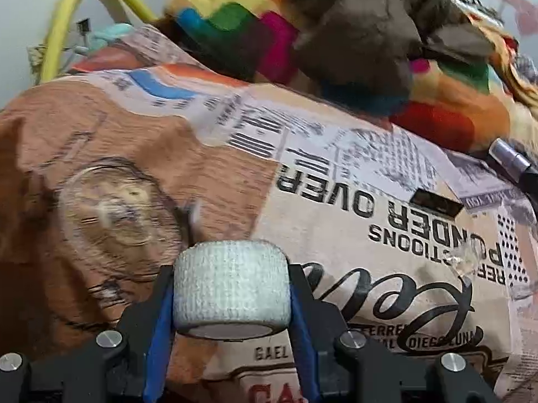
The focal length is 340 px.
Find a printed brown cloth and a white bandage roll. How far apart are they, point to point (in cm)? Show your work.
Printed brown cloth: at (125, 161), depth ≈ 34.1 cm
White bandage roll: at (229, 286), depth ≈ 9.2 cm
Difference in the image plane ≈ 12.4 cm
Depth difference = 34.1 - 9.2 = 24.9 cm
Straight-line distance = √(difference in the image plane² + depth difference²) = √(12.4² + 24.9²) = 27.8 cm
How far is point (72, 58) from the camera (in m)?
1.126
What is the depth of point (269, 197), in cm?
37.0
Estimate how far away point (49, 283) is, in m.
0.293
